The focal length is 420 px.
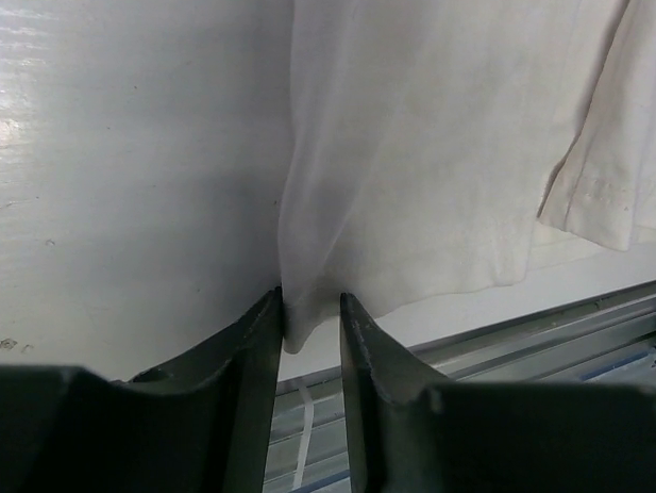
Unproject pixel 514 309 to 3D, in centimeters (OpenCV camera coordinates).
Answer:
(9.9, 3.3, 22.0)

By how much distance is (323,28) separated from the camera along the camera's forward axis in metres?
0.113

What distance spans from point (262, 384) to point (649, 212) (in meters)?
0.236

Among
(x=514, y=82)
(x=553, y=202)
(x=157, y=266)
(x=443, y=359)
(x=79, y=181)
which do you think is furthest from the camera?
(x=443, y=359)

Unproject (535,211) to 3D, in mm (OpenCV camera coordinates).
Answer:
(93, -16, 187)

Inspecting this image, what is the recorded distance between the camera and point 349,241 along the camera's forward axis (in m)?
0.152

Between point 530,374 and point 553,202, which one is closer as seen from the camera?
point 553,202

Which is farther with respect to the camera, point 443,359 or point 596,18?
point 443,359

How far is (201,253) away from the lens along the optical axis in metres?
0.131

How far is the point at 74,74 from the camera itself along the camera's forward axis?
0.315 feet

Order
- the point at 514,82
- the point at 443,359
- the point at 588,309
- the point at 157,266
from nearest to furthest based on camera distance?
the point at 157,266, the point at 514,82, the point at 443,359, the point at 588,309

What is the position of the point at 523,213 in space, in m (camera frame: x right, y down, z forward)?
(0.087, -0.015, 0.184)

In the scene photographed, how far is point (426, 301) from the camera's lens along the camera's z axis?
188mm

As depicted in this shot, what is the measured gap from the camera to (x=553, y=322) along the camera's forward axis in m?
0.243

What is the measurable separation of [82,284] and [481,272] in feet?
0.522

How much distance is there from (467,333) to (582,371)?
13.9cm

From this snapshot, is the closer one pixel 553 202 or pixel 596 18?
pixel 596 18

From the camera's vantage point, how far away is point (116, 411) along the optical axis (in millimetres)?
41

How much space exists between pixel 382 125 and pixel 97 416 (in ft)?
0.389

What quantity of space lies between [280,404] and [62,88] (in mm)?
141

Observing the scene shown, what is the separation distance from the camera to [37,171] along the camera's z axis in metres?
0.102

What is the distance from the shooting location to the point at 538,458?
0.030 metres

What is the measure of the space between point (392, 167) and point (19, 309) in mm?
122
